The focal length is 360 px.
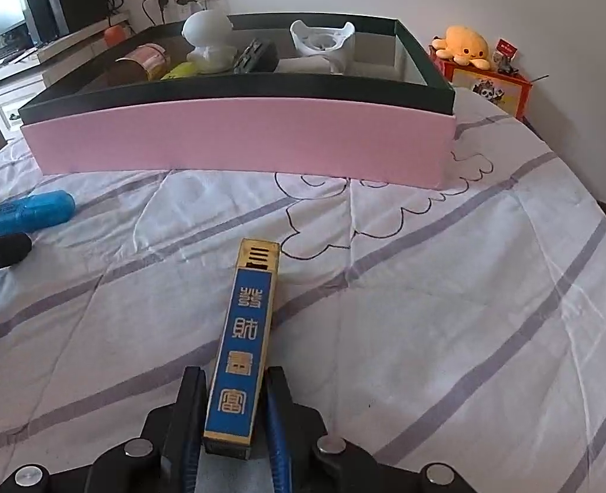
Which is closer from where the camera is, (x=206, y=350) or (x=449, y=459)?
(x=449, y=459)

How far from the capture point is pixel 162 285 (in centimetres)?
14.6

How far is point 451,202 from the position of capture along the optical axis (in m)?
0.188

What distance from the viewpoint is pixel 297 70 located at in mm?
228

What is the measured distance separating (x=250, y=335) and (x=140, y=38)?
373 mm

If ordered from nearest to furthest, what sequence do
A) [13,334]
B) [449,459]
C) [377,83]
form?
[449,459], [13,334], [377,83]

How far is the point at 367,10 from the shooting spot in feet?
3.448

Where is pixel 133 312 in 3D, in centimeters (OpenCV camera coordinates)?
(-6.9, 2.6, 13.5)

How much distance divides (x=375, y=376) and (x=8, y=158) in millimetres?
346

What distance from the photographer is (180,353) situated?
0.123 meters

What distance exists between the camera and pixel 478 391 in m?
0.111

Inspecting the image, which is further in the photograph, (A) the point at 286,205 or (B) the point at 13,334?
(A) the point at 286,205

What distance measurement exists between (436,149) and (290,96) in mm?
80

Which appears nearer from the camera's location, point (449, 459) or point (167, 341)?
point (449, 459)

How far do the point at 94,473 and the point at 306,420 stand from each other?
0.055 m

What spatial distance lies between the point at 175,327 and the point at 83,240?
8.3 centimetres

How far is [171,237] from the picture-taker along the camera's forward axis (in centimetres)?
16.7

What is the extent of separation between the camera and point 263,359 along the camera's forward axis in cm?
10.4

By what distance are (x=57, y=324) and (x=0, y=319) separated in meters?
0.038

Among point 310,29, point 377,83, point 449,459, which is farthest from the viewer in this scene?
point 310,29

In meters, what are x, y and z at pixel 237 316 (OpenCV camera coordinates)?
(-0.021, 0.022, 0.113)

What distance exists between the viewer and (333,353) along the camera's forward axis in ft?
0.407

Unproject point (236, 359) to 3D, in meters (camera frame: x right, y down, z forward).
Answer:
(-0.019, 0.033, 0.102)
